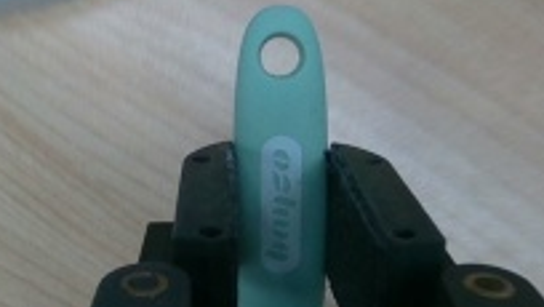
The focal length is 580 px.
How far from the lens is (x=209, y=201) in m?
0.08

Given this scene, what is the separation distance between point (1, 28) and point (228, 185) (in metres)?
0.10

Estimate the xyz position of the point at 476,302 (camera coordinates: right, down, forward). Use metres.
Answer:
(0.023, 0.017, 0.068)

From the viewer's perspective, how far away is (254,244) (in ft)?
0.34

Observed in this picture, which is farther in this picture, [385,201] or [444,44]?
[444,44]

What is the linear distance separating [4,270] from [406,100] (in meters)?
0.11

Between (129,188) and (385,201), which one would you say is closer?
(385,201)

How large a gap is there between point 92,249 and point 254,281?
5.9cm

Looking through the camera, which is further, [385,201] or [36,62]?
[36,62]

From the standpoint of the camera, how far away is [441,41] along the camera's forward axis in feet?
0.50

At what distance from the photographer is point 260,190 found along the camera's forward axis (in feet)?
0.33

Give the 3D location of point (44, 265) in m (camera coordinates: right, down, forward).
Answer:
(-0.059, 0.029, 0.145)

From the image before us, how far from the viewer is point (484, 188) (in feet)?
0.49

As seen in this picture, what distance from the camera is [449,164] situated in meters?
0.15

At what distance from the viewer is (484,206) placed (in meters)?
0.15

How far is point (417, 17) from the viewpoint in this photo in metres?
0.15

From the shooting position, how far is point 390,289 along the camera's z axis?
76 millimetres

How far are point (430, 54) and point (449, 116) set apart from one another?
17mm

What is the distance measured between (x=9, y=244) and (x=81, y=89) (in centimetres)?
4.4

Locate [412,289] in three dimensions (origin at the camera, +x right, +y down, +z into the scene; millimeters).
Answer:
(18, 18, 76)
